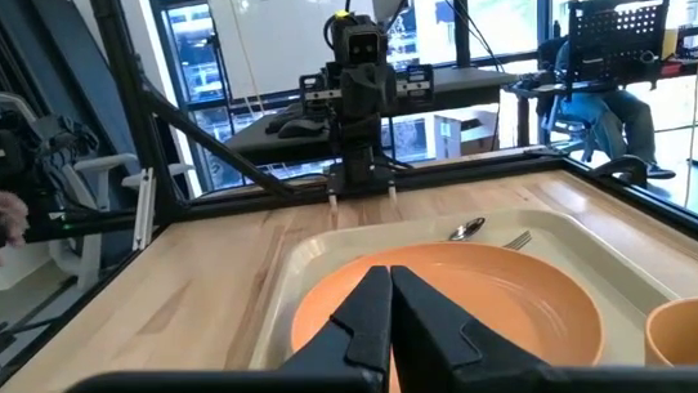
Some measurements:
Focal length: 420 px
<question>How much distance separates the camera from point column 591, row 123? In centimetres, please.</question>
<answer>That's 306.8 centimetres.</answer>
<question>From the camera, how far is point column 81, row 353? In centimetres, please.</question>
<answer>Depth: 42.1 centimetres.</answer>
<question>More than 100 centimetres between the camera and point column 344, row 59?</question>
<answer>no</answer>
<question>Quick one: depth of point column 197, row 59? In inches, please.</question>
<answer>Somewhere near 135.4 inches.</answer>
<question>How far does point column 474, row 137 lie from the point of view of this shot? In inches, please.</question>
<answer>About 135.5 inches.</answer>
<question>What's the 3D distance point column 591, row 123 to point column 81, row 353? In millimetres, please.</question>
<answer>My estimate is 3429 millimetres.</answer>
